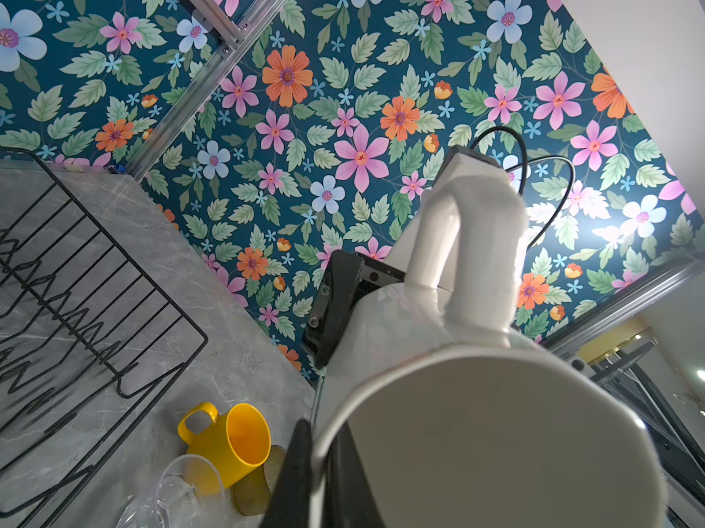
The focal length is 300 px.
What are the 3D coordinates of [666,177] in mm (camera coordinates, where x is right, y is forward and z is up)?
(662, 701, 171)

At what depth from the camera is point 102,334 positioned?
0.40 metres

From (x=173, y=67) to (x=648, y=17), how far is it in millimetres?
950

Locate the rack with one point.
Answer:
(55, 273)

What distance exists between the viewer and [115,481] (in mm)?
315

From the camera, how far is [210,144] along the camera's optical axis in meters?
0.72

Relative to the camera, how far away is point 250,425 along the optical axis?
1.402 feet

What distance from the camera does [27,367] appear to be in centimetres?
30.1

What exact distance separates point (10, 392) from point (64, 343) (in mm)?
79

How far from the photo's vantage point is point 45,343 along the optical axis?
1.084 feet

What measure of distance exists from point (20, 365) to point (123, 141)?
525 millimetres

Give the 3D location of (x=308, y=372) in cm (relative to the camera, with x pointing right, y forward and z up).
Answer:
(-13.3, 85.0, -29.7)

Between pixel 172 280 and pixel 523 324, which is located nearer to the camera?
pixel 172 280

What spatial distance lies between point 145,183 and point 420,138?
71.5 centimetres

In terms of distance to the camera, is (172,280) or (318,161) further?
(318,161)

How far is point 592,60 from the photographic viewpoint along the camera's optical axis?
0.66 meters

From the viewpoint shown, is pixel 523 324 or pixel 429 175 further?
pixel 523 324

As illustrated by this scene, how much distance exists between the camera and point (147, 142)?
68.9 cm
